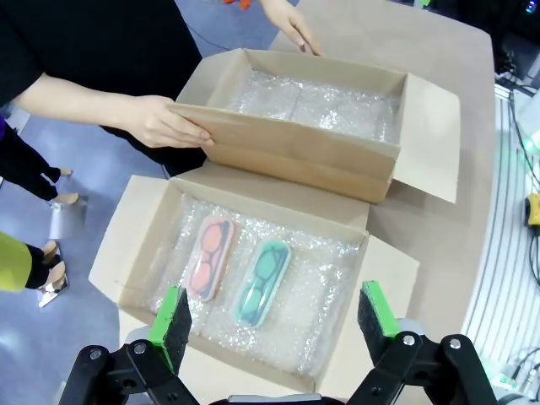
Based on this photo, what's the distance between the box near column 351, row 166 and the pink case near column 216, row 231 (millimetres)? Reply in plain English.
Approximately 254 mm.
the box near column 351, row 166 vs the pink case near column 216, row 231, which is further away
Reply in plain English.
It would be the pink case.
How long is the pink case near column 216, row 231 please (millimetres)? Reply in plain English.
154 mm.
